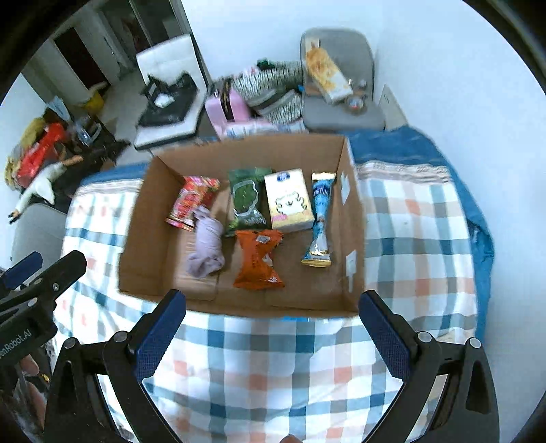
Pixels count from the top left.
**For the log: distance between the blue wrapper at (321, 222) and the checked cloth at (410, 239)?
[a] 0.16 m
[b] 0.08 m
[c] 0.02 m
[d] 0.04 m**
a

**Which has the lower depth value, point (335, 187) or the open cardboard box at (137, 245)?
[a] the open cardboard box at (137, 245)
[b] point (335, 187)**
a

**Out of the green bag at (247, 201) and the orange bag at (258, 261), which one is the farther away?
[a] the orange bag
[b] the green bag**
b

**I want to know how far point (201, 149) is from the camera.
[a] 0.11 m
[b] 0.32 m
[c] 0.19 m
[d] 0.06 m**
b

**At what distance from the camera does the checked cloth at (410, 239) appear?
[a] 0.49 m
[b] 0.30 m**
b

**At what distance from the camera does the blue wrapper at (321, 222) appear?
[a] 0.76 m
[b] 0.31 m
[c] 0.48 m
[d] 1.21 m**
b

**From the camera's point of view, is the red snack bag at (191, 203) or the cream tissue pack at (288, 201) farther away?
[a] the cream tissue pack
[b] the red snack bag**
b

